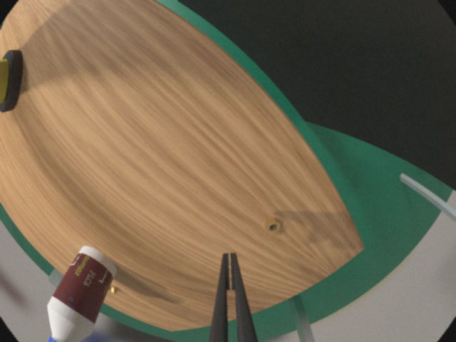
how far ahead along the gripper direction is the nut
2.1 inches

how much further does the gripper need to advance to be level with pixel 173,78
2.2 inches

The nut, left of the hand or right of it?
right

How far to the side of the end effector does pixel 254,231 lie?
right: 1.0 inches

What planar nudge makes the fingers point straight at pixel 173,78?
left: 1.5 inches, up: 3.9 inches

Shift the hand to face pixel 180,185: how much over and up or down?
left: 1.5 inches, up: 0.7 inches

